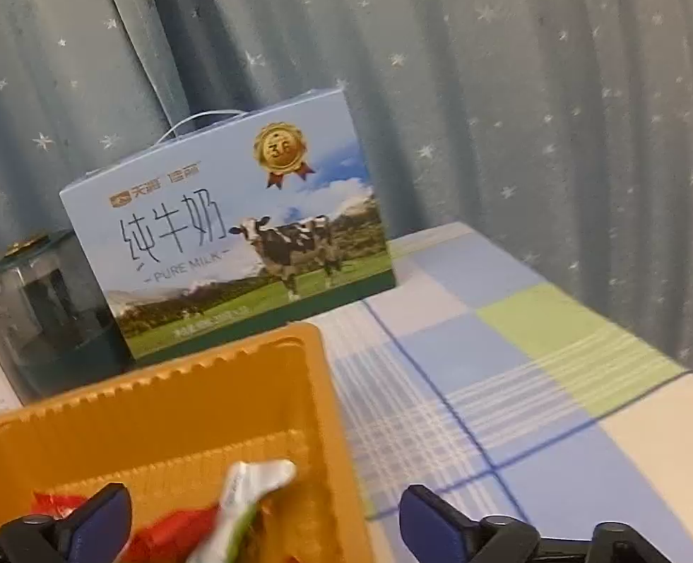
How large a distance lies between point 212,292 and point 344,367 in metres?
0.153

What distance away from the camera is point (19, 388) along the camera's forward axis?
47.8 centimetres

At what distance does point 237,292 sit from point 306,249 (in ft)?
0.254

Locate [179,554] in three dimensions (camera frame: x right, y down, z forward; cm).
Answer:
(-8.9, 14.7, 24.8)

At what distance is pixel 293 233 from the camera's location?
19.38 inches

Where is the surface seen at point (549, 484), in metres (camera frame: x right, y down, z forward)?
(0.118, 0.109, 0.266)

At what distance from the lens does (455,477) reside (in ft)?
0.953

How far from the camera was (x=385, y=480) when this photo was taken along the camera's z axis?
0.988 ft

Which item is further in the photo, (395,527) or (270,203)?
(270,203)

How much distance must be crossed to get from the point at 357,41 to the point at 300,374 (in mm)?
480

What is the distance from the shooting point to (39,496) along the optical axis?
29.6 cm

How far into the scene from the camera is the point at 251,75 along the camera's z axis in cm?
59.7

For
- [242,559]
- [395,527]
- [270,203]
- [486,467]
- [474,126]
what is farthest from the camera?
[474,126]

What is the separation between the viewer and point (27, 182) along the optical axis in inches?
25.68

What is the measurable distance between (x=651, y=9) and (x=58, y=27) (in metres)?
0.907

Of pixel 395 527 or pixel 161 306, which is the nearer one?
pixel 395 527

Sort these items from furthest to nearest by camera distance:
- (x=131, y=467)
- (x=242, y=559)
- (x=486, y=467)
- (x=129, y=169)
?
1. (x=129, y=169)
2. (x=131, y=467)
3. (x=486, y=467)
4. (x=242, y=559)

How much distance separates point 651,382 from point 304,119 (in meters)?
0.354

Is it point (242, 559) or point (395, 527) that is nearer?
point (242, 559)

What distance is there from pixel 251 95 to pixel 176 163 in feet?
0.706

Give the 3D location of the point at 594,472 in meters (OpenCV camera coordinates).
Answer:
(0.146, 0.101, 0.264)

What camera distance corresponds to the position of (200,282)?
1.590 feet

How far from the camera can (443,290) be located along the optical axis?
1.662ft
